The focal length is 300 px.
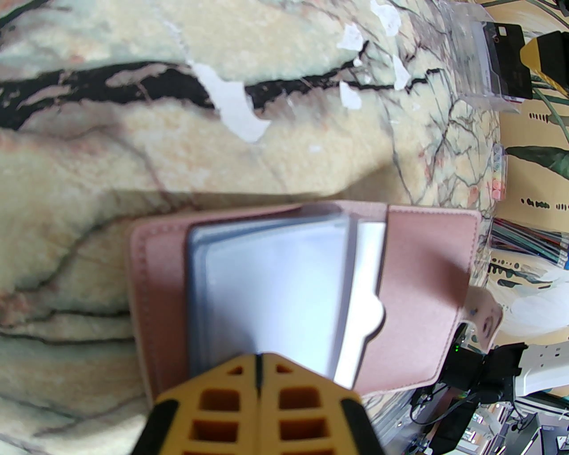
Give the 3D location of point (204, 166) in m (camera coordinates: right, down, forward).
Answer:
(-0.015, -0.014, 0.081)

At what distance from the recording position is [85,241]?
0.06m

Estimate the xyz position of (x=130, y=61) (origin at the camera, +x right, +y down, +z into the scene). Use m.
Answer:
(-0.033, -0.040, 0.062)

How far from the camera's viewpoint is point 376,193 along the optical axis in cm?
13.3

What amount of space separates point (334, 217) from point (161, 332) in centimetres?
6.7

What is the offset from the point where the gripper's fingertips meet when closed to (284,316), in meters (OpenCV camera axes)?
(0.014, -0.013, 0.004)

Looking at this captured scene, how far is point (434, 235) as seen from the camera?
115mm

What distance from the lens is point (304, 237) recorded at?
0.09m

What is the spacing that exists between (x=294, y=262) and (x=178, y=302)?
3.9 centimetres

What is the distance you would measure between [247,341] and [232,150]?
0.193 feet

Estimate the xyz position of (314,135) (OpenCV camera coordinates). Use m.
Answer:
(0.020, -0.030, 0.103)

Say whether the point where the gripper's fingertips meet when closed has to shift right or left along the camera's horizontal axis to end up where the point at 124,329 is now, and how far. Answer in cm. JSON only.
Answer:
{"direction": "left", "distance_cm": 3.3}

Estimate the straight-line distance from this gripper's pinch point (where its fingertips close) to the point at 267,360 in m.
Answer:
0.01

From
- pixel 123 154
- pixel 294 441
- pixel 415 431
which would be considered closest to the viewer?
pixel 294 441

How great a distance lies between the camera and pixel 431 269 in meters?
0.12

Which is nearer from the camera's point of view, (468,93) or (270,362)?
(270,362)

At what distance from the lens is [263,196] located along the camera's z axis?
0.09 m

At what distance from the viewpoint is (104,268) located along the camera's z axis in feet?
0.22

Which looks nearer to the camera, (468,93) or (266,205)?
(266,205)

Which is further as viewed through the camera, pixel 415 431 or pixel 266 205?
pixel 415 431

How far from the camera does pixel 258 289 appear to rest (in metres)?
0.09

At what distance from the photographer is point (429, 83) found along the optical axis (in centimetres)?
16.1

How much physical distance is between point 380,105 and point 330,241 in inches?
2.95

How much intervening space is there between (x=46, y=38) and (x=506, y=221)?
63.6 centimetres

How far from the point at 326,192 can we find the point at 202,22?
75 millimetres

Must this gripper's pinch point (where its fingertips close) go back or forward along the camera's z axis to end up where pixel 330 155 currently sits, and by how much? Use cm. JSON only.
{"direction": "forward", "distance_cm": 1.8}

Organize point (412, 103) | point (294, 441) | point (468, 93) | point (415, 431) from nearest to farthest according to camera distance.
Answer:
point (294, 441), point (412, 103), point (468, 93), point (415, 431)
